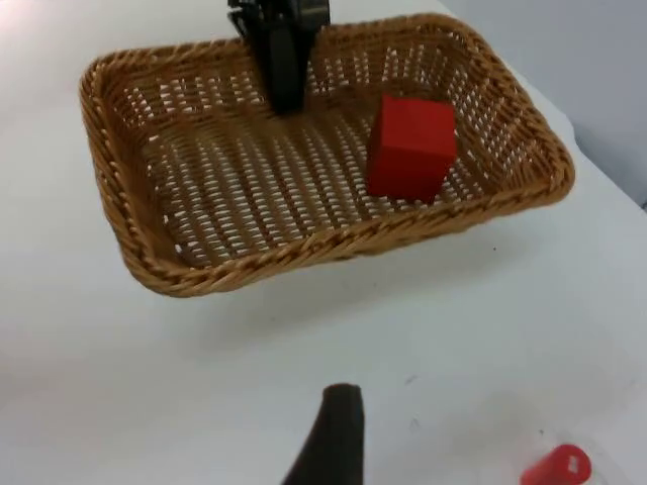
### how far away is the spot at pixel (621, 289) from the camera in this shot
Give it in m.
0.624 meters

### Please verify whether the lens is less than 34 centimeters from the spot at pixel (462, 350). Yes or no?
No

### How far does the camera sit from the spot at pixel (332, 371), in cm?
51.9 centimeters

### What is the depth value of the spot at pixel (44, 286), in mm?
524 millimeters

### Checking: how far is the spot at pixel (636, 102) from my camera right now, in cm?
69.1 centimeters

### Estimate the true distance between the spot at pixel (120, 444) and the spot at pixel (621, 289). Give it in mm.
490 millimeters

